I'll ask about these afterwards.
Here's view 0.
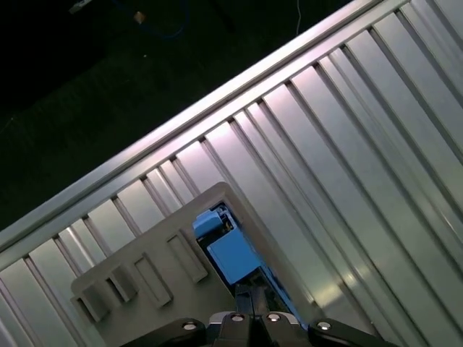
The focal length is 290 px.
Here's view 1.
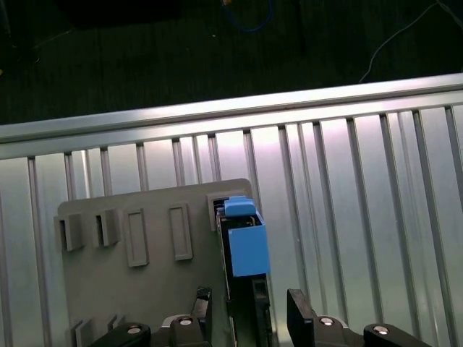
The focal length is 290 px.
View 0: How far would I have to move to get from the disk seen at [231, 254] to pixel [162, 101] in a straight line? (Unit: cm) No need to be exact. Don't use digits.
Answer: One hundred seven centimetres.
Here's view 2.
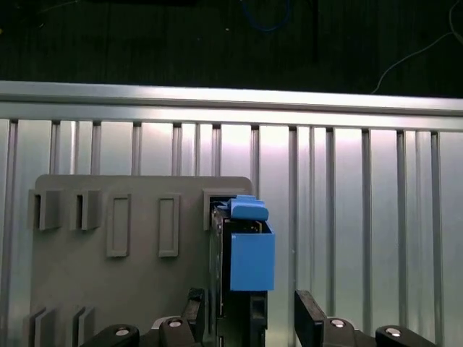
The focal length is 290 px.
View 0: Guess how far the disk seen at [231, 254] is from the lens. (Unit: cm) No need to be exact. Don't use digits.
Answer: Sixteen centimetres.
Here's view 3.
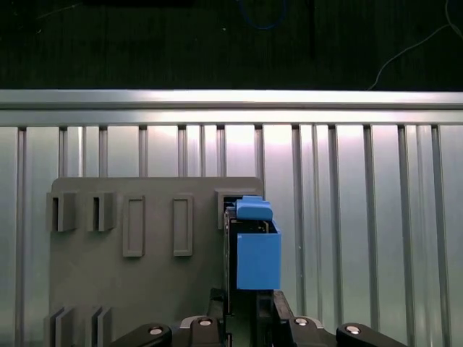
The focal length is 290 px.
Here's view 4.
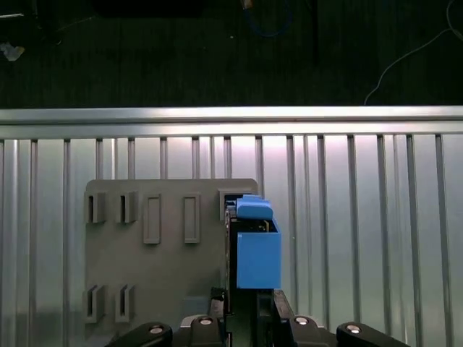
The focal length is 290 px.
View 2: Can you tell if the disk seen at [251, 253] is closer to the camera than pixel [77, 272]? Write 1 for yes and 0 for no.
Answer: 1
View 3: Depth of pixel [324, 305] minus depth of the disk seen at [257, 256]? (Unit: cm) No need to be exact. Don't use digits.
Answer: Seventeen centimetres.
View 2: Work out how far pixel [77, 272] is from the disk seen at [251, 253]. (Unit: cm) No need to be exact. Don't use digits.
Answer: Twenty-one centimetres.
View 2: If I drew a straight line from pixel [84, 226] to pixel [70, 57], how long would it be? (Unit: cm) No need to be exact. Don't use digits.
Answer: One hundred ten centimetres.
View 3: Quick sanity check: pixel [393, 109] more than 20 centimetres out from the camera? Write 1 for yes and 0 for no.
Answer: 1
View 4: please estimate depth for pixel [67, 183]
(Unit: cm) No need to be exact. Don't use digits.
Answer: Thirty-five centimetres.
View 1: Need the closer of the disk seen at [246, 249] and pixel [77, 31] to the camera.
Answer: The disk seen at [246, 249].
